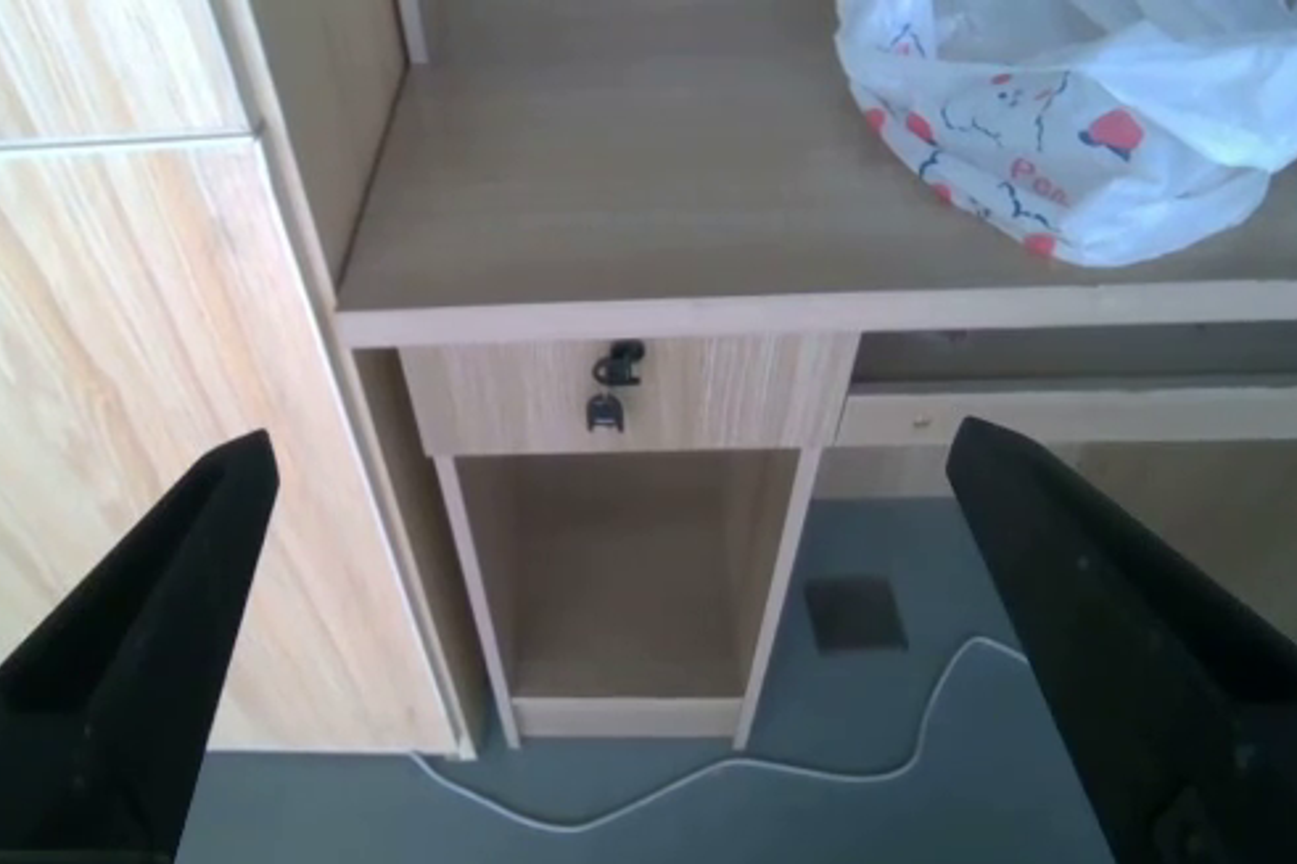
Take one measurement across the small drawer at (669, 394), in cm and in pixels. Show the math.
True size ≈ 27.7 cm
Opposite edges: (414, 401), (845, 390)
Size in the image = sqrt((845 - 414)^2 + (401 - 390)^2) = 431 px
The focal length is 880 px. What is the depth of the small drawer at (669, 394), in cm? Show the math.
Distance = focal length * true size / size in the image = 880 * 27.7 / 431 = 56.6 cm
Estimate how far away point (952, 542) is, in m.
1.19
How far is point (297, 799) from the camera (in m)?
1.02
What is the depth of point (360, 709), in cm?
88.1
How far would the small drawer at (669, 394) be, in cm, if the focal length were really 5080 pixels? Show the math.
Distance = focal length * true size / size in the image = 5080 * 27.7 / 431 = 326.5 cm
